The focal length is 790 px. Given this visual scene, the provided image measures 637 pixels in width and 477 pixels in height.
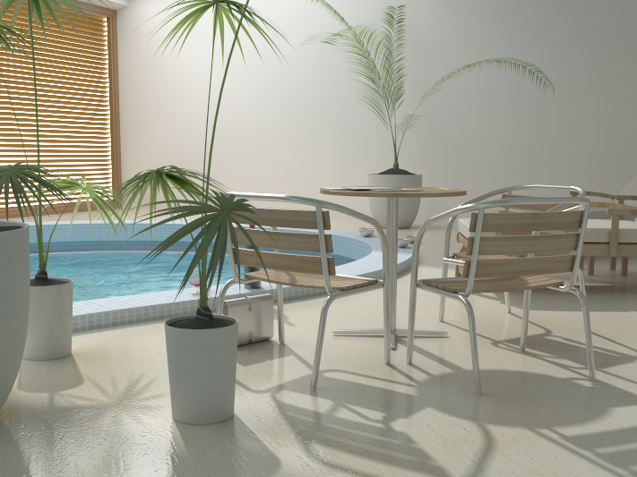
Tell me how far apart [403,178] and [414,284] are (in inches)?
240

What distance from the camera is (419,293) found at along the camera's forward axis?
5079 millimetres

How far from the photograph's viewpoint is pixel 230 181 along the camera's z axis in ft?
38.3

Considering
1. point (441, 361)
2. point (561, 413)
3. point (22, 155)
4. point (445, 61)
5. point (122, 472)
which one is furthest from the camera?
point (22, 155)

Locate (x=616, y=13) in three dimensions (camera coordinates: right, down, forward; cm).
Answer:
(345, -260, 925)

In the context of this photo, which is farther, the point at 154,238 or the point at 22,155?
the point at 22,155

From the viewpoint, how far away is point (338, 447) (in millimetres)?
2398

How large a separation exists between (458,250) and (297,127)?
435 centimetres

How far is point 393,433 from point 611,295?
3.02m

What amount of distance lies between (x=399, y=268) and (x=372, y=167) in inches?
194

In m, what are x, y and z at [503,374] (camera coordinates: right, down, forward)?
(0.76, 0.56, 3.22)

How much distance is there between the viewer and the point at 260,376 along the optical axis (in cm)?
318

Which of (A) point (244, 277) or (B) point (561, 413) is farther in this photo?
(A) point (244, 277)

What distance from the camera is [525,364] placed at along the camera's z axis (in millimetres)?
3371

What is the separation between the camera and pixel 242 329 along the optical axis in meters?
3.65

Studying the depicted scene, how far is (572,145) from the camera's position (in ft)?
31.5

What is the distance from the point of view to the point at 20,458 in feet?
7.57

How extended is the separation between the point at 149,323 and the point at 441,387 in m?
1.77

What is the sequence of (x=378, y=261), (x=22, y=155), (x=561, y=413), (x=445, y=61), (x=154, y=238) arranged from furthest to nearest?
1. (x=22, y=155)
2. (x=445, y=61)
3. (x=154, y=238)
4. (x=378, y=261)
5. (x=561, y=413)

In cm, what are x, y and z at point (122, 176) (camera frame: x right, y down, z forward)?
(-306, -96, 1249)

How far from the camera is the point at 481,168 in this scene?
397 inches

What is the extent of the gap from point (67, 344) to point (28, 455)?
1.18 m
